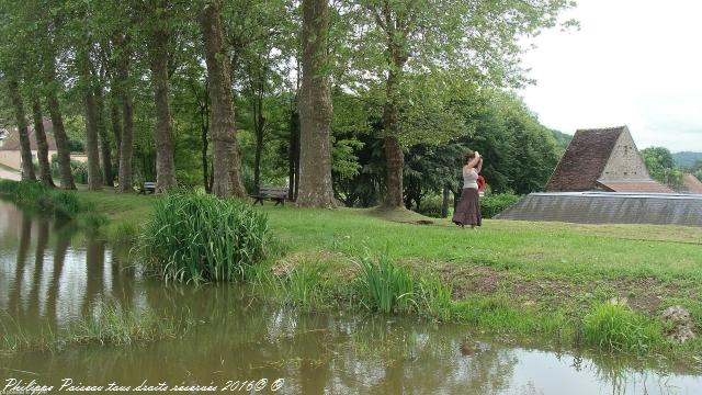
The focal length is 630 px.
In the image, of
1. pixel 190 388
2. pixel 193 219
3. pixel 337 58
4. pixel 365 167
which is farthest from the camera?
pixel 365 167

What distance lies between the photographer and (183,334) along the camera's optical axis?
7492mm

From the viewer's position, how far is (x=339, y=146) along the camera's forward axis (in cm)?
3138

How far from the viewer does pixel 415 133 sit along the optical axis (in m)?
20.7

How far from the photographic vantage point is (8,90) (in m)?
29.8

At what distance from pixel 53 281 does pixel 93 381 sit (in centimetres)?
556

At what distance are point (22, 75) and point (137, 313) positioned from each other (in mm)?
20595

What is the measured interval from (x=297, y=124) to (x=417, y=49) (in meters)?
13.5

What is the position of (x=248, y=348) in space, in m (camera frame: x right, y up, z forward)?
(-1.14, -1.67, 6.97)

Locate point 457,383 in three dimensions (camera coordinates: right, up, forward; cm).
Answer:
(101, -176, 595)

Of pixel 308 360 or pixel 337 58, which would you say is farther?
pixel 337 58

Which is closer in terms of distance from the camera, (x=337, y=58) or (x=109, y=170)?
(x=337, y=58)

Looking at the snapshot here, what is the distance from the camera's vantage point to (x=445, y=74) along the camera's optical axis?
59.9 ft

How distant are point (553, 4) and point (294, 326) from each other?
14103 millimetres

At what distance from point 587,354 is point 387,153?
14886 mm

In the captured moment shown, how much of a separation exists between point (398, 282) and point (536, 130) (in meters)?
49.3

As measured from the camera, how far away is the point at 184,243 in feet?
35.4

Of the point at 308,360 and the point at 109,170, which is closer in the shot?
the point at 308,360

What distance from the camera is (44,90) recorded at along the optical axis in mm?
23203

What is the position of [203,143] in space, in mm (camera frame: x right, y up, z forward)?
(-7906, 2910, 33688)

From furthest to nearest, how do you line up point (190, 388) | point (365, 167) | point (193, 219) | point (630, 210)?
point (365, 167) → point (630, 210) → point (193, 219) → point (190, 388)

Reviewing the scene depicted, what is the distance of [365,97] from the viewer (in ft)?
69.2

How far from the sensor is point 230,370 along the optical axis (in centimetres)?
619
